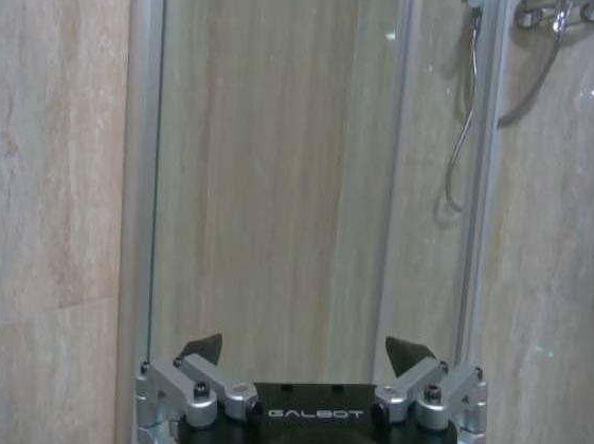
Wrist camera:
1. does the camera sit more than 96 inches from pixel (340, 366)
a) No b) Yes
a) No
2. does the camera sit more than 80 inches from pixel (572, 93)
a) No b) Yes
a) No
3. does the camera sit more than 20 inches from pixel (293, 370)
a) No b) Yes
b) Yes
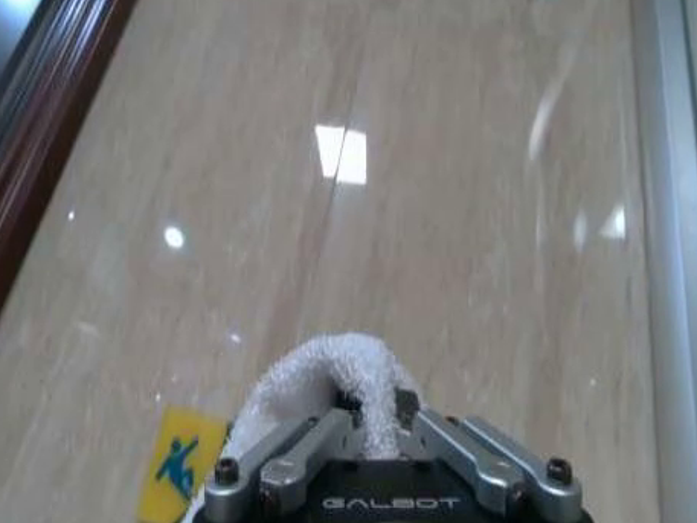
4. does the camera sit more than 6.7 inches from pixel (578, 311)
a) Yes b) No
a) Yes
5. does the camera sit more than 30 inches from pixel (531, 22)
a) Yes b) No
b) No
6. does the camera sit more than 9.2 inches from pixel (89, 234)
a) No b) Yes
b) Yes
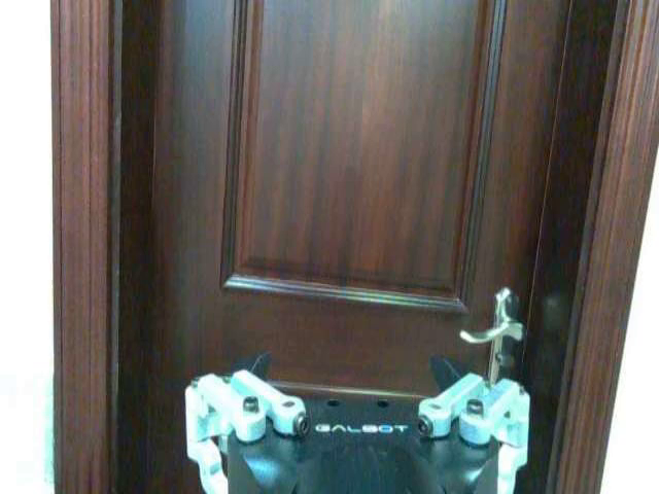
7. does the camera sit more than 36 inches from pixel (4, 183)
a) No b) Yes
a) No
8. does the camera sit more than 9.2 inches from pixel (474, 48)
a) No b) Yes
b) Yes
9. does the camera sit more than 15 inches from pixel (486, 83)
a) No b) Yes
b) Yes
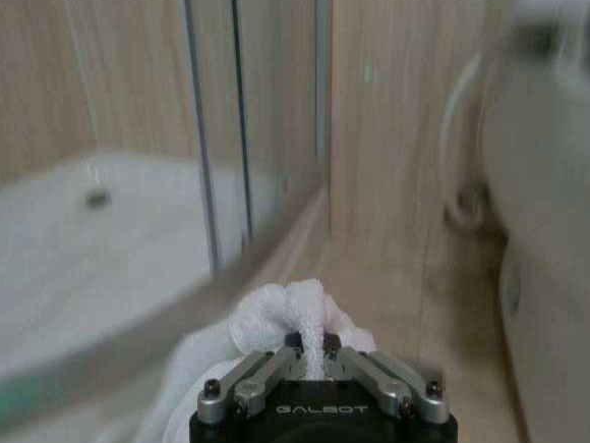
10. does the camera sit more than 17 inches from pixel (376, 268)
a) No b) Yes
b) Yes
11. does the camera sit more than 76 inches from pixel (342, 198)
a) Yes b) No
b) No
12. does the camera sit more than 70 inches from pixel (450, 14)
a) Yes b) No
b) No
